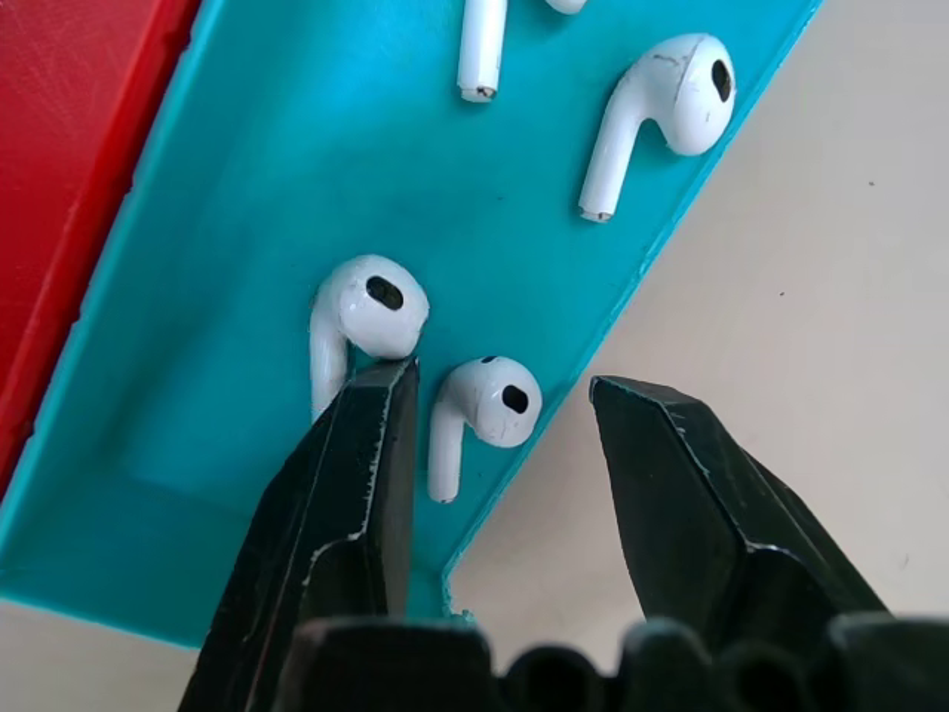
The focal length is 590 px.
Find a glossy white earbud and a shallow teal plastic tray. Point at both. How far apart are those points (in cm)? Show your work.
Glossy white earbud: pixel (490, 393), depth ≈ 9.8 cm
Shallow teal plastic tray: pixel (315, 141), depth ≈ 9.0 cm
Offset in the image plane ≈ 4.8 cm
Depth offset = 9.8 − 9.0 = 0.8 cm
Straight-line distance = √(offset in the image plane² + depth offset²) = √(4.8² + 0.8²) = 4.9 cm
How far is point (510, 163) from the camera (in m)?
0.096
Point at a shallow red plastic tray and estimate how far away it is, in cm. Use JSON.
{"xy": [86, 66], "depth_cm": 6.0}
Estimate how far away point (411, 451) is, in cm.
9.7
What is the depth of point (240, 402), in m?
0.100
